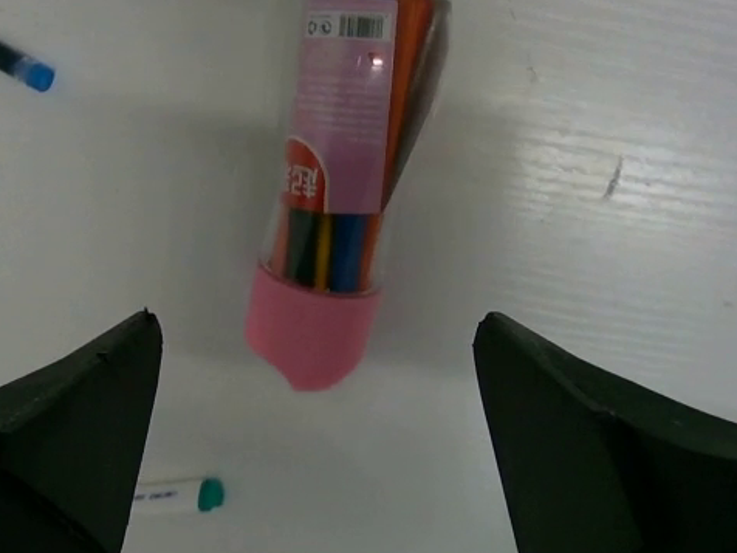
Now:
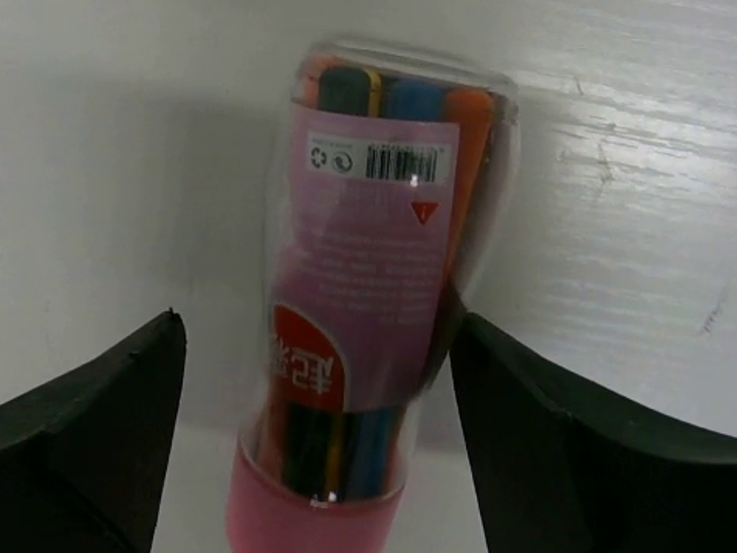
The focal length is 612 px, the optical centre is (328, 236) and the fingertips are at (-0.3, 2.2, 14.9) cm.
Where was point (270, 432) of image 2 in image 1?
[280, 239]
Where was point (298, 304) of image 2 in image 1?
[298, 133]
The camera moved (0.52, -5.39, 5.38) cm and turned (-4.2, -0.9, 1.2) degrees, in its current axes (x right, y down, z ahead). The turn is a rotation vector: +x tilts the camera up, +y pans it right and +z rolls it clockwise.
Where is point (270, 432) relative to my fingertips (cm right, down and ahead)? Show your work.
Same point in image 1: (280, 239)
Lens distortion: small
With the camera's turn undone = (280, 239) rotated by (4.2, 0.9, -1.2) degrees = (289, 195)
Shift in y = 195 - 432 = -237 px
Pixels from centre = 195 - 236 = -41 px
Depth = (focal length * move down - pixels from centre * move ahead) / shift = (612 * (-5.39) - (-41) * 5.38) / (-237) = (-3298.68 - (-220.58)) / (-237) = -3078.1 / (-237) = 13.0 cm
Right of the camera = (x - centre x) * depth / focal length = (270 - 328) * 13.0 / 612 = -1.2 cm
Down from the camera = (y - centre y) * depth / focal length = (432 - 236) * 13.0 / 612 = 4.2 cm
Offset = (right, down, depth) - fingertips = (-1.2, 4.2, 13.0) - (-0.3, 2.2, 14.9) = (-0.9, 2.0, -1.9) cm
Between the fingers? maybe
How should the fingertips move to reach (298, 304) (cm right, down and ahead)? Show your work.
Same point in image 1: (298, 133)
Lens distortion: small
With the camera's turn undone = (298, 133) rotated by (4.2, 0.9, -1.2) degrees = (305, 87)
Shift in y = 87 - 304 = -217 px
Pixels from centre = 87 - 236 = -149 px
Depth = (focal length * move down - pixels from centre * move ahead) / shift = (612 * (-5.39) - (-149) * 5.38) / (-217) = (-3298.68 - (-801.62)) / (-217) = -2497.06 / (-217) = 11.5 cm
Right of the camera = (x - centre x) * depth / focal length = (298 - 328) * 11.5 / 612 = -0.6 cm
Down from the camera = (y - centre y) * depth / focal length = (304 - 236) * 11.5 / 612 = 1.3 cm
Offset = (right, down, depth) - fingertips = (-0.6, 1.3, 11.5) - (-0.3, 2.2, 14.9) = (-0.3, -0.9, -3.4) cm
Between the fingers? no
